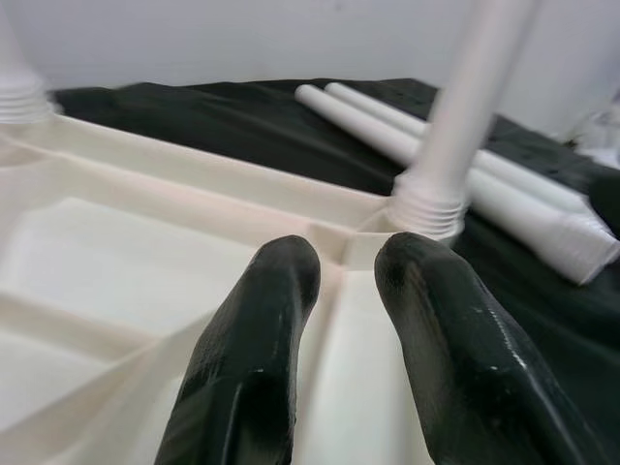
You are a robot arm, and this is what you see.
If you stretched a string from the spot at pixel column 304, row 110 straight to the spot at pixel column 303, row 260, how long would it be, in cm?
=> Approx. 40.2 centimetres
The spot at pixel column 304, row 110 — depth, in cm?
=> Approx. 46.2 centimetres
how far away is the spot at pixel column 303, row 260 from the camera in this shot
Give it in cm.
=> Approx. 8.9 centimetres
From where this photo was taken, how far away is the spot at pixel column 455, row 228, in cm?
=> Approx. 24.7 centimetres
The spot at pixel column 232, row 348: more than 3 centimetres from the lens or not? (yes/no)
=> Yes
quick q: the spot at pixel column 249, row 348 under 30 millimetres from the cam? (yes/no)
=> No
